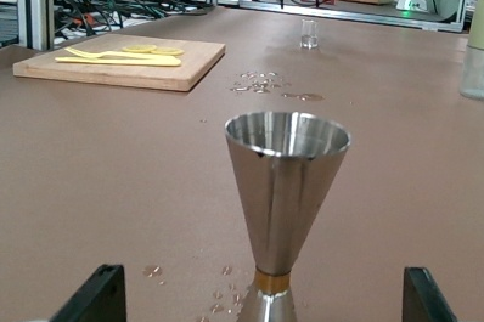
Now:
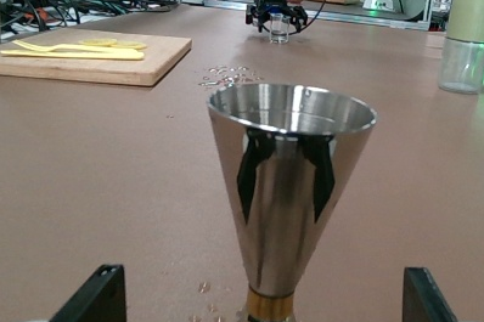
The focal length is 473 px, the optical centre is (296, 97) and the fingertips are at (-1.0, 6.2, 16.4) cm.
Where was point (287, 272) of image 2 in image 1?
[283, 256]
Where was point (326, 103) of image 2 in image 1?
[316, 127]
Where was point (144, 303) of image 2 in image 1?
[177, 280]
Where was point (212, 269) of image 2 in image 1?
[234, 256]
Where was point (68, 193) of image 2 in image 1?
[115, 189]
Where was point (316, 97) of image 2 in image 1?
[309, 122]
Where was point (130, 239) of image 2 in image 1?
[167, 229]
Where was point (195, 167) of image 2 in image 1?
[223, 168]
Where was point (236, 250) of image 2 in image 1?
[248, 241]
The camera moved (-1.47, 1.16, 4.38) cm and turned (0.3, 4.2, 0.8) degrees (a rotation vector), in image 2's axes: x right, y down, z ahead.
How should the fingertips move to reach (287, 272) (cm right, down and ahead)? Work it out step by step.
In image 1: (283, 256)
Lens distortion: small
With the camera's turn undone = (283, 256) rotated by (-0.3, -4.2, -0.8) degrees = (250, 260)
Shift in x = 250 − 287 = -37 px
Pixels from centre = 250 − 296 = -46 px
Depth = (focal length × move right − pixels from centre × move ahead) / shift = (473 × (-1.47) − (-46) × 4.38) / (-37) = (-695.31 − (-201.48)) / (-37) = -493.83 / (-37) = 13.3 cm
Right of the camera = (x − centre x) × depth / focal length = (287 − 296) × 13.3 / 473 = -0.3 cm
Down from the camera = (y − centre y) × depth / focal length = (272 − 97) × 13.3 / 473 = 4.9 cm
From the fingertips = (right, down, depth) − fingertips = (-0.3, 4.9, 13.3) − (-1.0, 6.2, 16.4) = (0.7, -1.3, -3.1) cm
Would the fingertips close on that exact spot? maybe
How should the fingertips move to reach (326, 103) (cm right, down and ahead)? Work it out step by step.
In image 1: (316, 127)
Lens distortion: small
With the camera's turn undone = (316, 127) rotated by (-0.3, -4.2, -0.8) degrees = (282, 129)
Shift in x = 282 − 326 = -44 px
Pixels from centre = 282 − 296 = -14 px
Depth = (focal length × move right − pixels from centre × move ahead) / shift = (473 × (-1.47) − (-14) × 4.38) / (-44) = (-695.31 − (-61.32)) / (-44) = -633.99 / (-44) = 14.4 cm
Right of the camera = (x − centre x) × depth / focal length = (326 − 296) × 14.4 / 473 = 0.9 cm
Down from the camera = (y − centre y) × depth / focal length = (103 − 97) × 14.4 / 473 = 0.2 cm
From the fingertips = (right, down, depth) − fingertips = (0.9, 0.2, 14.4) − (-1.0, 6.2, 16.4) = (1.9, -6.0, -2.0) cm
Would the fingertips close on that exact spot? no
